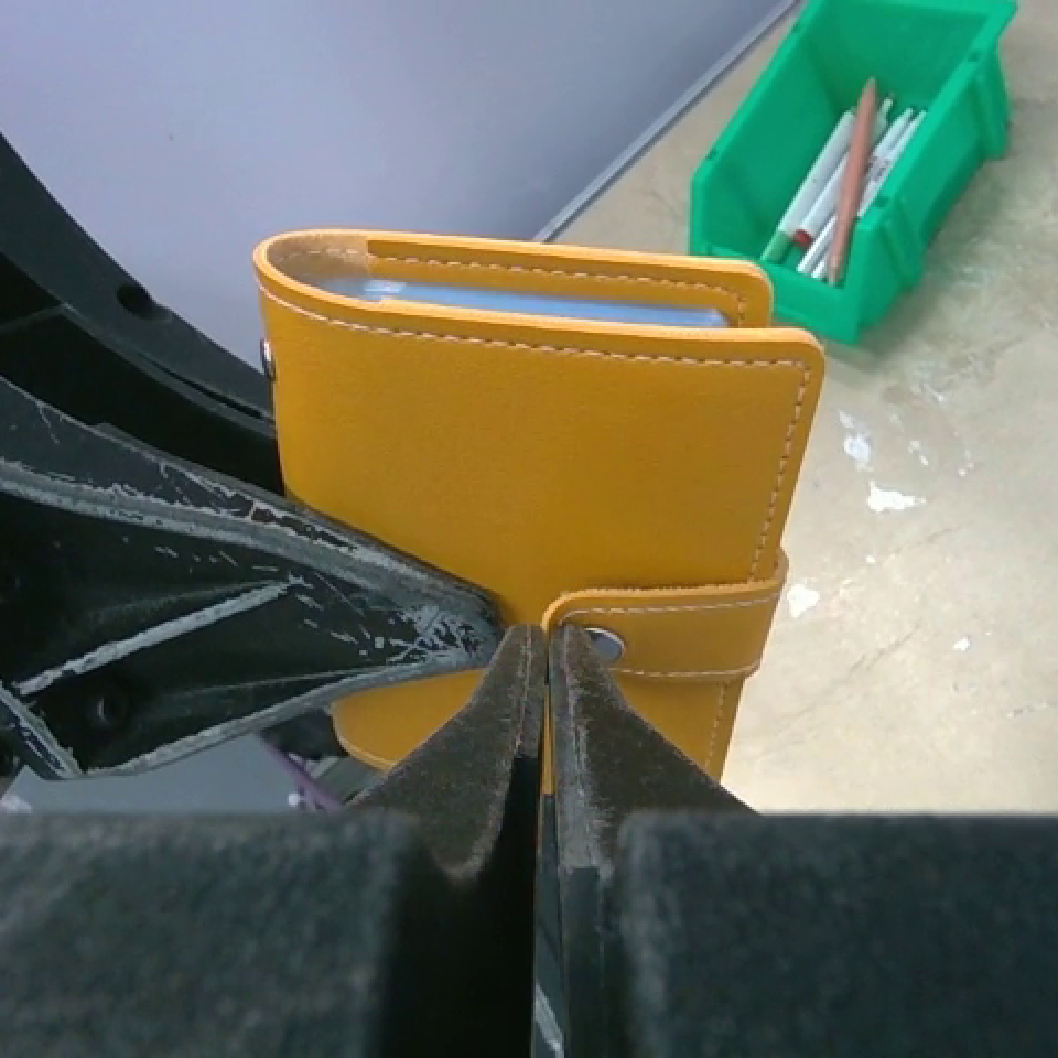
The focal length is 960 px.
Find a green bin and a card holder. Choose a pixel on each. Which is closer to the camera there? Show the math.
Green bin: at (920, 45), depth ≈ 52.9 cm
Card holder: at (543, 424), depth ≈ 13.2 cm
Depths: 13.2 < 52.9
Answer: card holder
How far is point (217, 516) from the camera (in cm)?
14.1
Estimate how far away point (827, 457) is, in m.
0.536
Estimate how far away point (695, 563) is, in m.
0.144
